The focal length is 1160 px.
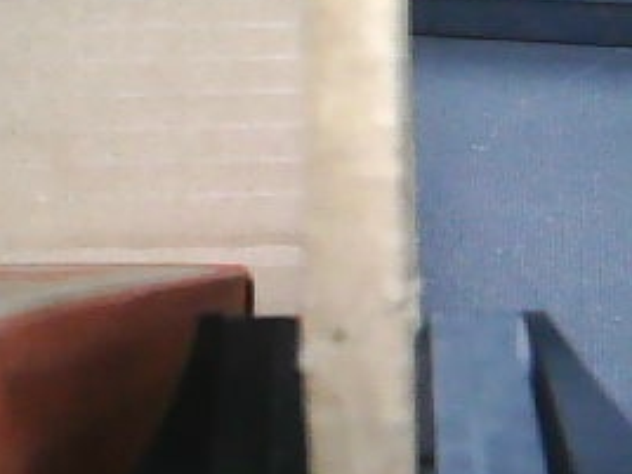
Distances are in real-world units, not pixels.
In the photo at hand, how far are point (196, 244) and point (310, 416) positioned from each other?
0.186m

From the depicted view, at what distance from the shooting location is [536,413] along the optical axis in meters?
0.090

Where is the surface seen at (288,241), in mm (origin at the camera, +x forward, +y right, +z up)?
(261, -6, -1)

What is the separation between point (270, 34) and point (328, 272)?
0.639 feet

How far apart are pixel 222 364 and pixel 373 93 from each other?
1.30 inches

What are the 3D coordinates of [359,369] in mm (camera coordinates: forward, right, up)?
(79, 3, -9)

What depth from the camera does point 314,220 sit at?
7.9cm

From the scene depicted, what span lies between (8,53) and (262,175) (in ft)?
0.221

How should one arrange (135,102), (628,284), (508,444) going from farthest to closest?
(628,284) → (135,102) → (508,444)

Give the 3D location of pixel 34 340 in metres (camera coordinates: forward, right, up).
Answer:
(0.112, -0.026, -0.009)

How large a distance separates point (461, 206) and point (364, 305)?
59.6cm

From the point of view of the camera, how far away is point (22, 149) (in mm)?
273

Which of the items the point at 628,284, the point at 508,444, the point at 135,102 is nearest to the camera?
the point at 508,444

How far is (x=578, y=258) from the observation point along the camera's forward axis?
644mm

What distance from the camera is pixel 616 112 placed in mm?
686

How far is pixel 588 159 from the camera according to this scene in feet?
2.208

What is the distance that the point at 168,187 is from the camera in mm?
269

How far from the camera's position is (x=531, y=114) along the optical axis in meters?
0.693

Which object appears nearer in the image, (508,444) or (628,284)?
(508,444)

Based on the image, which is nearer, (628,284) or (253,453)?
(253,453)

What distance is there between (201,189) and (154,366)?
0.434 feet

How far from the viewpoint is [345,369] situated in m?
0.079
